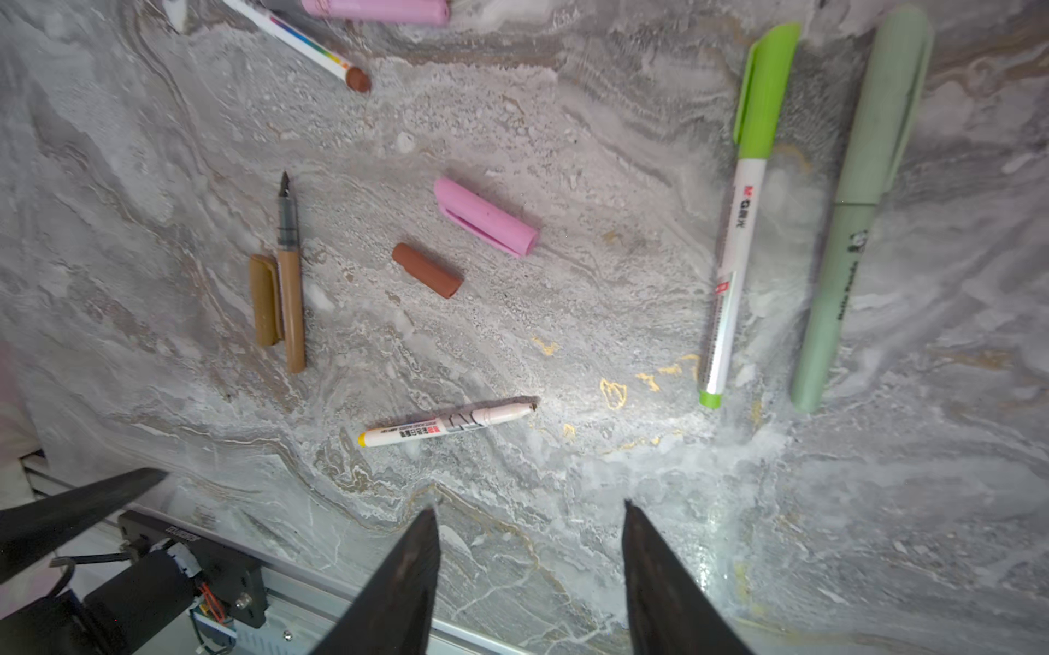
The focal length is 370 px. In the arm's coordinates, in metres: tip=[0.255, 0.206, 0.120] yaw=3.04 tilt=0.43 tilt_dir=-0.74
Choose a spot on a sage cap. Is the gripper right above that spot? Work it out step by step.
Sage cap: pixel (890, 102)
Where the gripper would land: (593, 377)
Gap right in the picture ≈ 0.099 m
Gap up in the picture ≈ 0.111 m
Picture right, in the arm's axes = (cos(yaw), sin(yaw)) = (cos(3.04), sin(3.04)) = (-0.995, 0.101)
Picture up, in the arm's axes = (-sin(yaw), cos(yaw)) = (-0.101, -0.995)
Move = gap right * picture right + gap up * picture up = 0.099 * (-0.995, 0.101) + 0.111 * (-0.101, -0.995) = (-0.110, -0.100) m
Target = tip + move = (0.255, 0.206) + (-0.110, -0.100) = (0.145, 0.106) m
Distance to move = sqrt((-0.110)^2 + (-0.100)^2) = 0.149 m
Lined up (within 0.02 m)? 0.149 >= 0.02, so no
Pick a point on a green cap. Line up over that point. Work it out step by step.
Green cap: pixel (766, 90)
Where the gripper would land: (593, 377)
Gap right in the picture ≈ 0.061 m
Gap up in the picture ≈ 0.118 m
Picture right, in the arm's axes = (cos(yaw), sin(yaw)) = (cos(3.04), sin(3.04)) = (-0.995, 0.101)
Picture up, in the arm's axes = (-sin(yaw), cos(yaw)) = (-0.101, -0.995)
Move = gap right * picture right + gap up * picture up = 0.061 * (-0.995, 0.101) + 0.118 * (-0.101, -0.995) = (-0.073, -0.111) m
Target = tip + move = (0.255, 0.206) + (-0.073, -0.111) = (0.182, 0.095) m
Distance to move = sqrt((-0.073)^2 + (-0.111)^2) = 0.133 m
Already lined up (within 0.02 m)? 0.133 >= 0.02, so no
